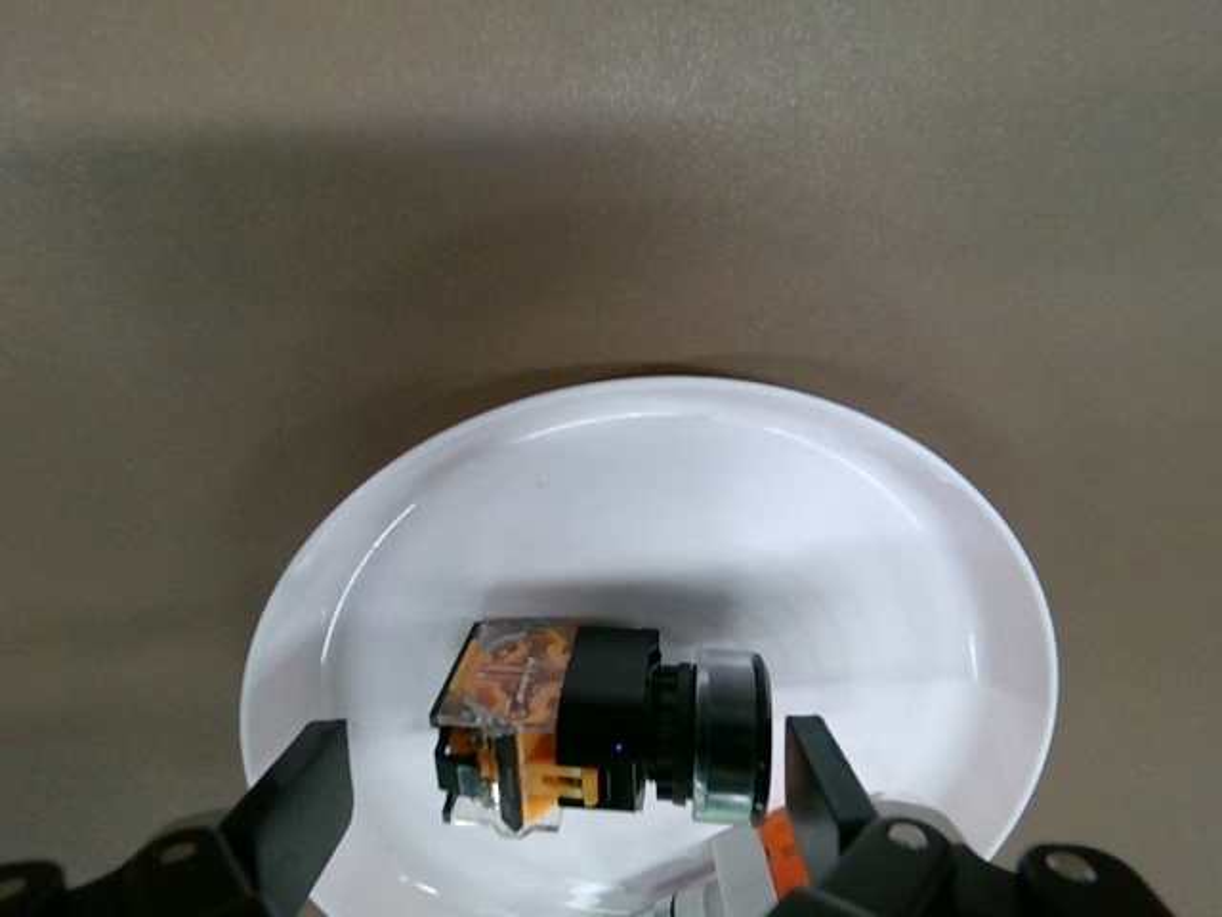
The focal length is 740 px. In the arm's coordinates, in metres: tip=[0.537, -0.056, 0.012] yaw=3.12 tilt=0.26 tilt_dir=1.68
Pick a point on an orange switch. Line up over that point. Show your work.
Orange switch: pixel (602, 746)
Going straight down, the gripper lands at: (566, 730)
Gap right in the picture: about 0.008 m
Gap up in the picture: about 0.010 m (measured in the arm's xy plane; from this camera angle, the point appears below the landing spot)
Picture right, in the arm's axes = (cos(yaw), sin(yaw)) = (cos(3.12), sin(3.12)) = (-1.000, 0.022)
Picture up, in the arm's axes = (-sin(yaw), cos(yaw)) = (-0.022, -1.000)
Move = gap right * picture right + gap up * picture up = 0.008 * (-1.000, 0.022) + 0.010 * (-0.022, -1.000) = (-0.008, -0.010) m
New position = tip + move = (0.537, -0.056) + (-0.008, -0.010) = (0.529, -0.066) m
Length of the move = sqrt((-0.008)^2 + (-0.010)^2) = 0.013 m
Lined up already (within 0.02 m)? 0.013 < 0.02, so yes
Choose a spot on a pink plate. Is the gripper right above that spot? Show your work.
Pink plate: pixel (631, 497)
Going straight down, the gripper lands at: (566, 730)
Gap right in the picture: about 0.015 m
Gap up in the picture: about 0.049 m
Picture right, in the arm's axes = (cos(yaw), sin(yaw)) = (cos(3.12), sin(3.12)) = (-1.000, 0.022)
Picture up, in the arm's axes = (-sin(yaw), cos(yaw)) = (-0.022, -1.000)
Move = gap right * picture right + gap up * picture up = 0.015 * (-1.000, 0.022) + 0.049 * (-0.022, -1.000) = (-0.016, -0.049) m
New position = tip + move = (0.537, -0.056) + (-0.016, -0.049) = (0.521, -0.105) m
Length of the move = sqrt((-0.016)^2 + (-0.049)^2) = 0.052 m
Lined up (within 0.02 m)? 0.052 >= 0.02, so no
